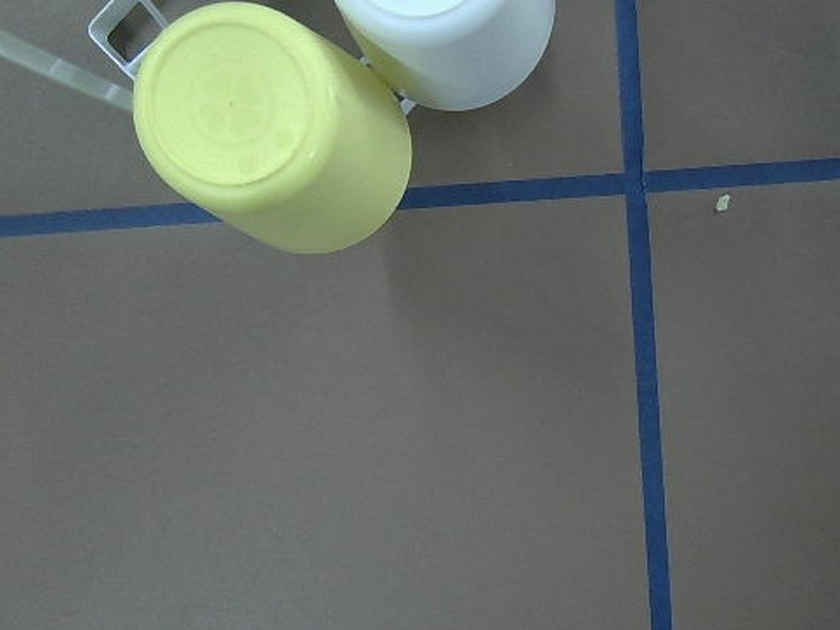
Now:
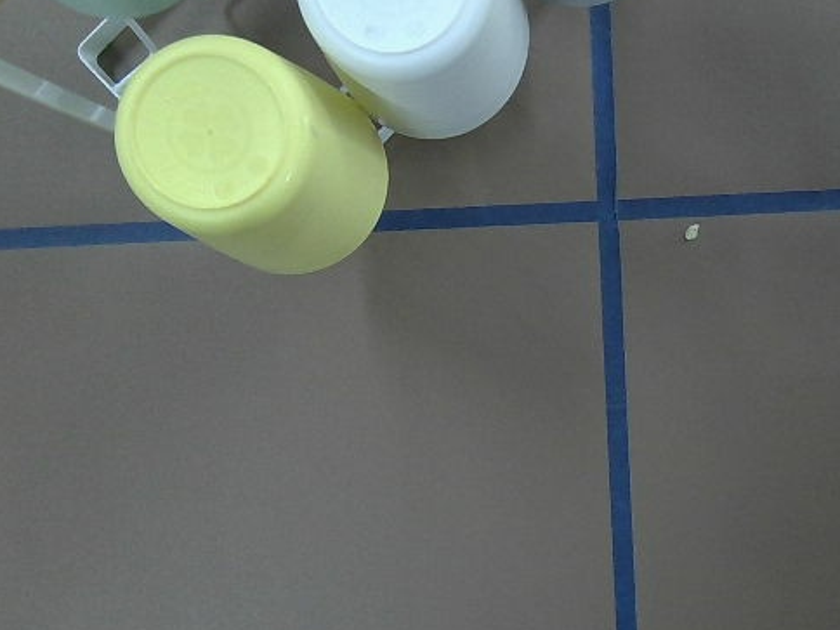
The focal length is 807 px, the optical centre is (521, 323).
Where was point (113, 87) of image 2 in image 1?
[126, 66]
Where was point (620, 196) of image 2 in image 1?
[648, 168]
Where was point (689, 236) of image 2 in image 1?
[720, 208]
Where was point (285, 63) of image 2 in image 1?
[307, 31]
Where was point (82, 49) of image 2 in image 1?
[93, 27]
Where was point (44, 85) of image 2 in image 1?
[57, 63]
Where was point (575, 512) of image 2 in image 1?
[606, 492]
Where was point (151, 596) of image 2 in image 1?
[179, 583]
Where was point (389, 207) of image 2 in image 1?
[413, 183]
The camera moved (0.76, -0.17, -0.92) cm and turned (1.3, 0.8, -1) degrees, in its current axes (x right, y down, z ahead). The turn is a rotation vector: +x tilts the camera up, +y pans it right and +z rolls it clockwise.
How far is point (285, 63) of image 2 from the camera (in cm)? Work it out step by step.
Same point in image 1: (307, 31)
Lens distortion: small
Without the rotation = (307, 31) rotated by (-1.3, -0.8, 1) degrees = (302, 47)
Parallax in x = 302 - 285 = 17 px
Pixels from centre = 302 - 521 = -219 px
Depth = (focal length * move right - pixels from centre * move ahead) / parallax = (807 * 0.76 - (-219) * (-0.92)) / 17 = (613.32 - 201.48) / 17 = 411.84 / 17 = 24.2 cm
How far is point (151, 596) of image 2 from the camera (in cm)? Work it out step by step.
Same point in image 1: (179, 583)
Lens distortion: small
Without the rotation = (179, 583) rotated by (-1.3, -0.8, 1) degrees = (158, 599)
Parallax in x = 158 - 151 = 7 px, too small to triangulate
Depth by eye ~ 39.0 cm
